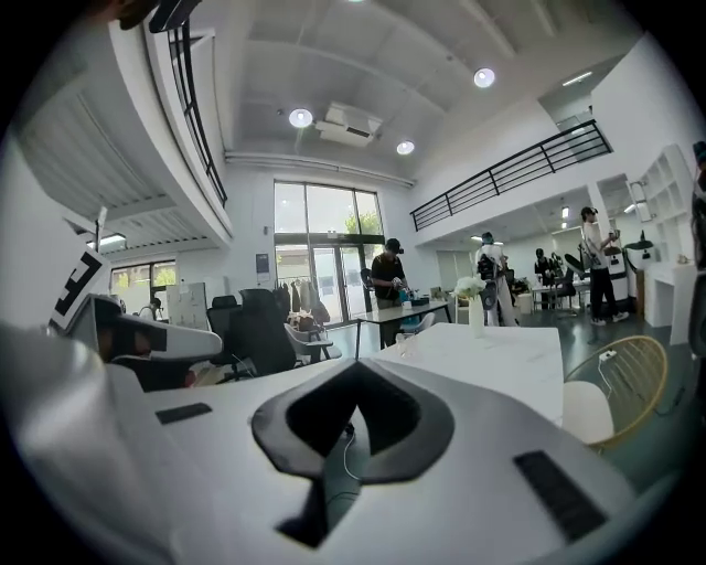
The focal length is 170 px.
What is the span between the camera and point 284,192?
411.0 cm

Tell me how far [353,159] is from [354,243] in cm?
270.7

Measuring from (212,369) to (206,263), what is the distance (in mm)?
2253

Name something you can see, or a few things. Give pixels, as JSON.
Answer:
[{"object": "small clear cup", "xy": [403, 344]}]

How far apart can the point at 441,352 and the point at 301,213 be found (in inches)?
184.02

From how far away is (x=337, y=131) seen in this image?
10.843 feet

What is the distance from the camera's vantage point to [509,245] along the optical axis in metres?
4.785

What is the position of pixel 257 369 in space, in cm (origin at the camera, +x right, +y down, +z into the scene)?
(-62.0, 55.4, 86.9)

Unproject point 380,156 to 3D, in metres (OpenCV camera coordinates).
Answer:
(0.775, -4.296, 4.993)

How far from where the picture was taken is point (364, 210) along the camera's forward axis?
17.189 ft

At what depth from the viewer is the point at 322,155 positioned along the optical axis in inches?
162.39

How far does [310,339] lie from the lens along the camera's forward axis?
5.724ft

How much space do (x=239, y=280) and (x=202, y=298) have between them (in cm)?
87.3

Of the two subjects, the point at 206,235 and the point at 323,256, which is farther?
the point at 323,256

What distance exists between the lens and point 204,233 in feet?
7.421

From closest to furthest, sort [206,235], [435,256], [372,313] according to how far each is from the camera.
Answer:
[372,313] < [206,235] < [435,256]

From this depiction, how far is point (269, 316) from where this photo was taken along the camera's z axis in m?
1.145

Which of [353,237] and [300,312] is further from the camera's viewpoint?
[353,237]
